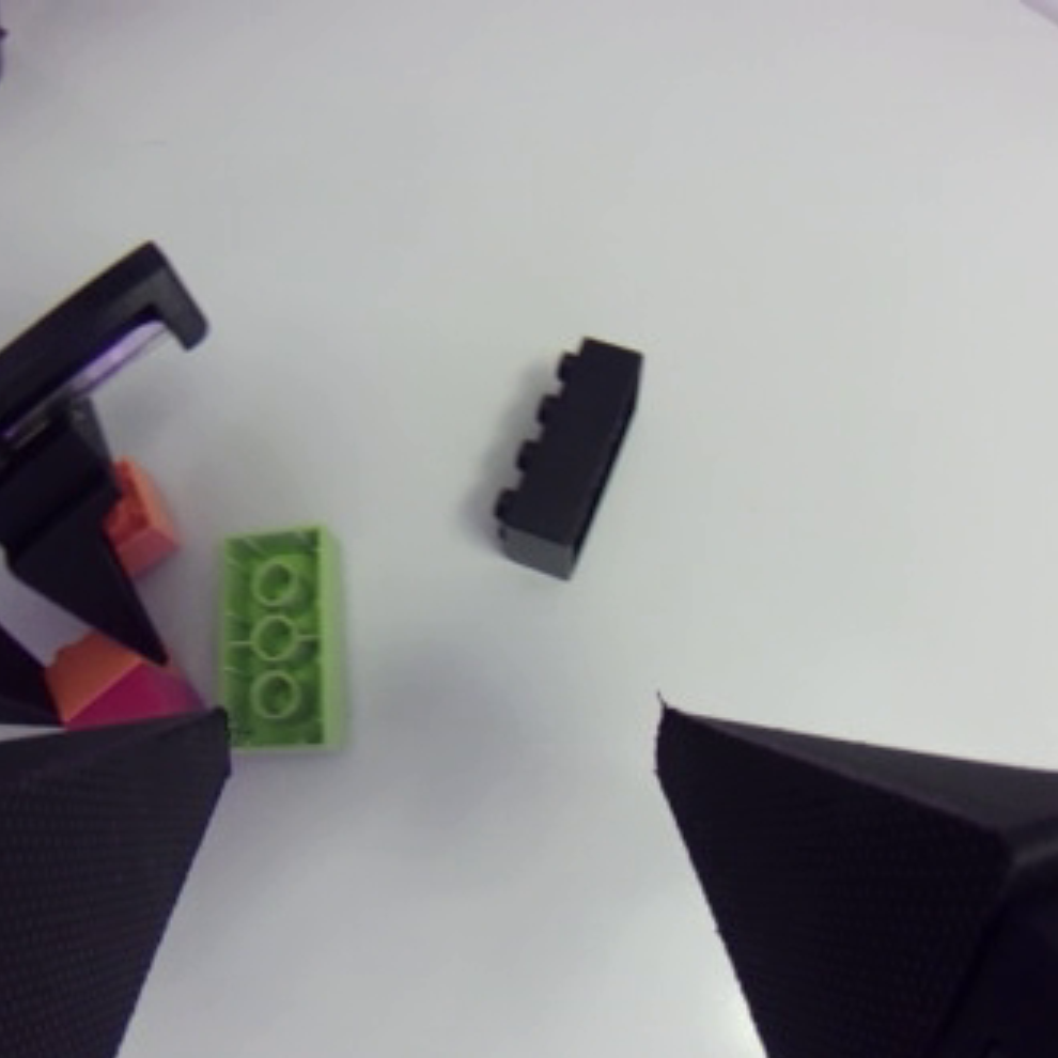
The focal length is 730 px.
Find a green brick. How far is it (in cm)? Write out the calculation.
Location: (277, 575)
Opposite edges: (282, 530), (282, 748)
Apparent span = 748 - 530 = 218 px
Physical span ≈ 6.3 cm
Distance = focal length × physical span / apparent span = 730 × 6.3 / 218 = 21.1 cm
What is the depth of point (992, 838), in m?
0.042
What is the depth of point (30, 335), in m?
0.124
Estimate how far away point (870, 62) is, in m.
0.282
